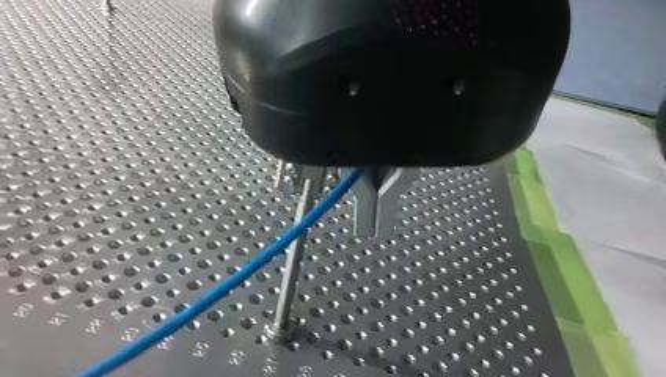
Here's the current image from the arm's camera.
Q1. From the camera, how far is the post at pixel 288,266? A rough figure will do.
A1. about 26 centimeters

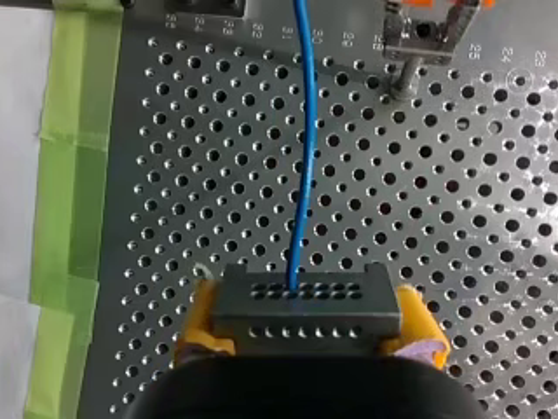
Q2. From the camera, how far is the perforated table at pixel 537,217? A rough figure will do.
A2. about 33 centimeters

